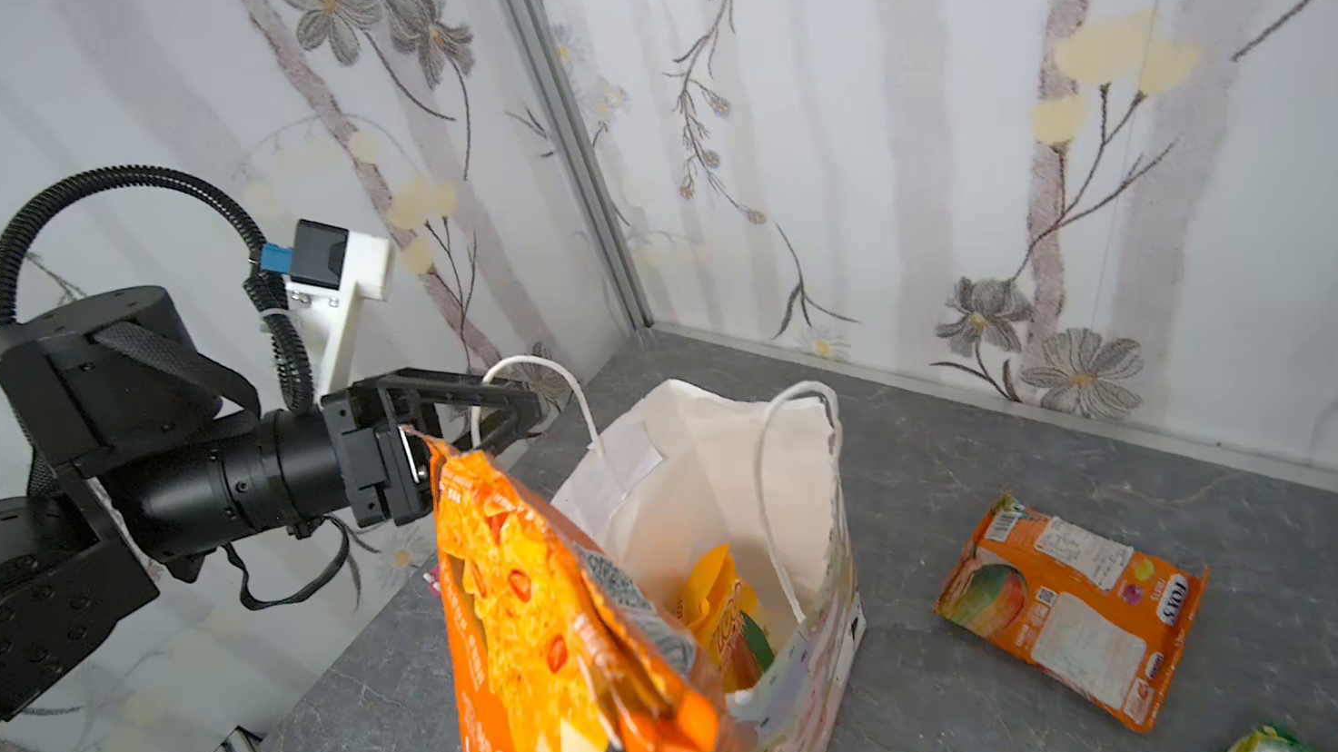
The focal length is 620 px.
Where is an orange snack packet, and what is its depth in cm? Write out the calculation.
Position in the image: (1075, 603)
Edge pixels: (1043, 671), (1094, 534)
Size in the image = sqrt((1094 - 1043)**2 + (671 - 534)**2) = 146 px
Real size ~ 11.6 cm
Distance = focal length * real size / size in the image = 620 * 11.6 / 146 = 49.3 cm
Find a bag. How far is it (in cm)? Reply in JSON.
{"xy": [676, 481], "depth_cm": 47.3}
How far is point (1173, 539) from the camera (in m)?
0.52
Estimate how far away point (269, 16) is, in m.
0.56
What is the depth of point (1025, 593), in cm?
49.4
